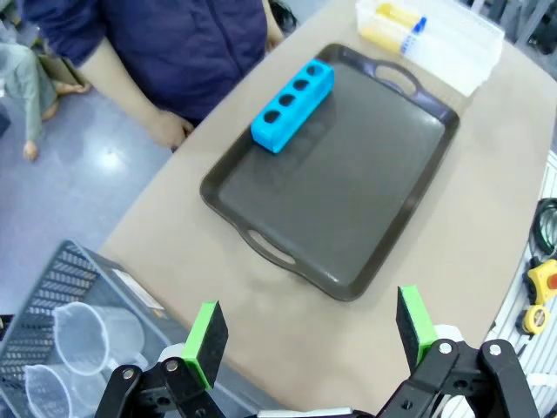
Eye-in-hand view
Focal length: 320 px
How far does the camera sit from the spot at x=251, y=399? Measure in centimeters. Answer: 32.5 cm.
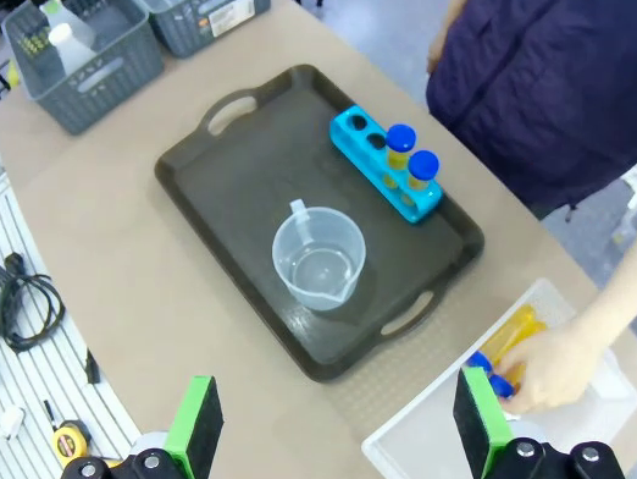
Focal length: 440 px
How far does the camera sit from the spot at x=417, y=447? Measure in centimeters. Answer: 48.7 cm.
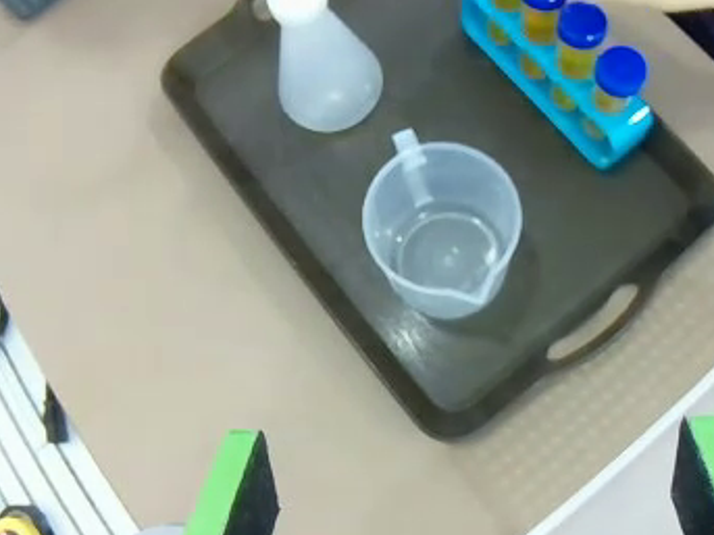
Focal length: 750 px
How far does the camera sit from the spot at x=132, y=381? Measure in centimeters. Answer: 57.4 cm.
